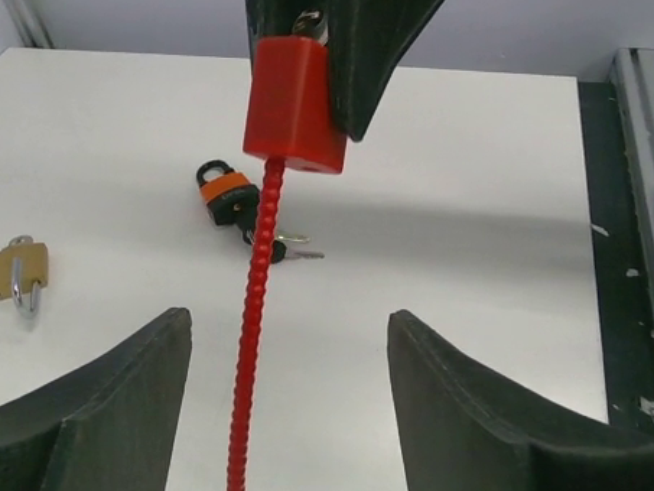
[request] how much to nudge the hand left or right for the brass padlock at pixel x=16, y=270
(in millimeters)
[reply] 206 millimeters to the left
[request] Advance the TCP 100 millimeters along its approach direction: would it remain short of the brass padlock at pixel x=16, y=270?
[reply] yes
